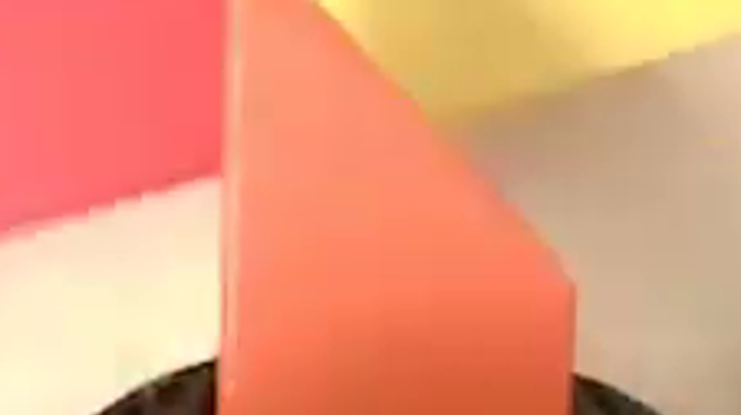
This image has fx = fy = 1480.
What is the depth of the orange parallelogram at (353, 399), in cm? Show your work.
Physical size ≈ 2.6 cm
Edges: (218, 396), (570, 404)
Size in pixels = √((570 − 218)² + (404 − 396)²) = 352 px
Distance = focal length × physical size / size in pixels = 1480 × 2.6 / 352 = 10.9 cm
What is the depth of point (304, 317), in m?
0.107
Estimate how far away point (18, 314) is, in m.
0.137
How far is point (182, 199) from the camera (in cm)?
13.5
